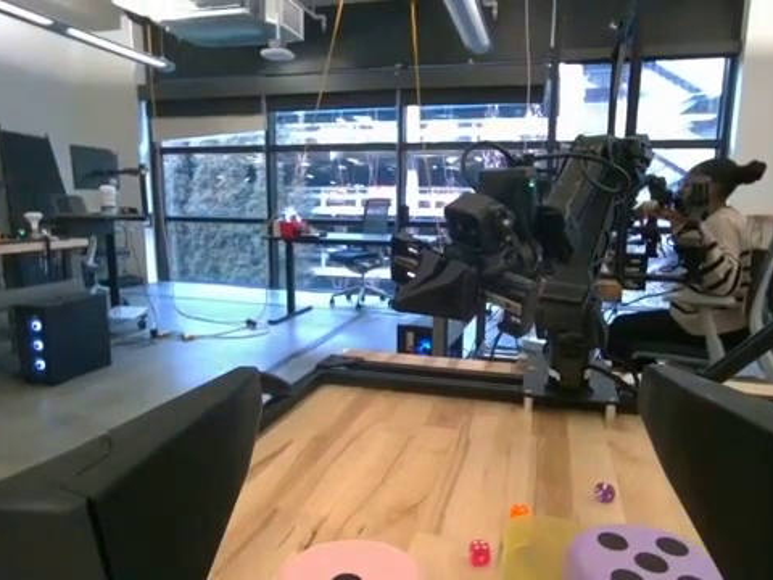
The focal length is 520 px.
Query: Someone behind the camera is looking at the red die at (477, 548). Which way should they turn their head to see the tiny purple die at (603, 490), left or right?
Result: Right
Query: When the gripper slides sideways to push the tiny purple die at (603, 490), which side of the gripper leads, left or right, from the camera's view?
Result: Right
